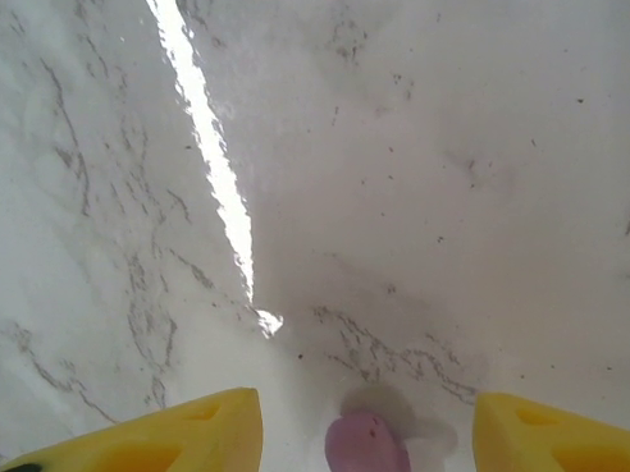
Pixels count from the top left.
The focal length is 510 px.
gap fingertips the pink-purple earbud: 2.3 cm
